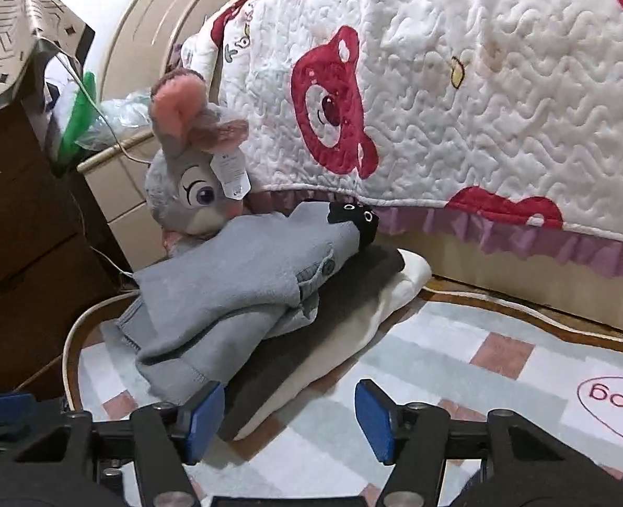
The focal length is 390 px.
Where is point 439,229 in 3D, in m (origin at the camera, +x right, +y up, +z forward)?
(0.191, 0.039, 0.562)

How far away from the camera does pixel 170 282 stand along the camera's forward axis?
514 millimetres

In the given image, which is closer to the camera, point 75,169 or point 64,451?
point 64,451

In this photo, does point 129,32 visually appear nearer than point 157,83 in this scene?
No

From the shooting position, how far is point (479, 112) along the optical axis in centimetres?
43.1

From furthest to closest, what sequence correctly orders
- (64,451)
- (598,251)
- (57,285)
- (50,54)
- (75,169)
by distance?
(75,169) > (57,285) > (50,54) > (598,251) > (64,451)

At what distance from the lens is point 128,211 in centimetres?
90.1

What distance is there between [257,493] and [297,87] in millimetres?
619

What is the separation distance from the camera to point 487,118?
0.425 meters

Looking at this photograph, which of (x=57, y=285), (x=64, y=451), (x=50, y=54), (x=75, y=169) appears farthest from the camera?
(x=75, y=169)

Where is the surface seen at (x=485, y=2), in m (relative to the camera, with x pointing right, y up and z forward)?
(0.195, 0.288, 0.340)

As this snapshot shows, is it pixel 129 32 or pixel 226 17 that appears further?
pixel 129 32

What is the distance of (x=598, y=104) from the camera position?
0.986 feet

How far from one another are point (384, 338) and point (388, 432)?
1.533 feet

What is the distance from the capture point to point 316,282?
440mm

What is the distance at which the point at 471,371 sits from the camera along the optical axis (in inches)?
17.85

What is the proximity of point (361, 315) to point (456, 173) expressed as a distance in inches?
9.32

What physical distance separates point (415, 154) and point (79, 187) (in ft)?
2.613

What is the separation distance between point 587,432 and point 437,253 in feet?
1.186

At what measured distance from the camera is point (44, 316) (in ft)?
2.041

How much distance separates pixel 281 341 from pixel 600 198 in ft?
1.363

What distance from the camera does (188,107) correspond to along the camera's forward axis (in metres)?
0.540

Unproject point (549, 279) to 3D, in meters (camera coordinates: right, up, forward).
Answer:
(0.333, -0.026, 0.473)
